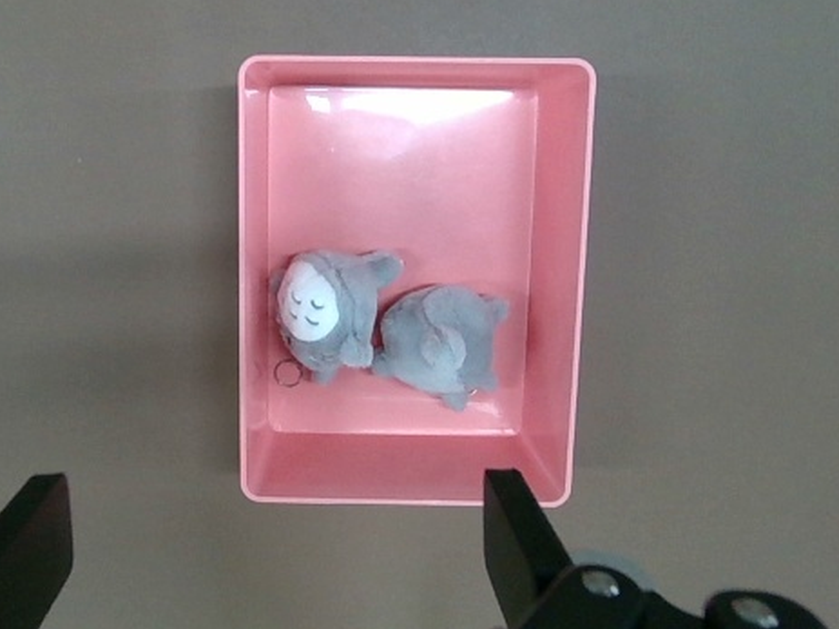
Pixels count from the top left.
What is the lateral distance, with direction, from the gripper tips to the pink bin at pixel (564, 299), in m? Approximately 0.191 m to the right.
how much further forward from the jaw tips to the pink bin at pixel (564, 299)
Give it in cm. 34.5 cm ahead.
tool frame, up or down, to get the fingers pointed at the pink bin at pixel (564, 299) Shift down.
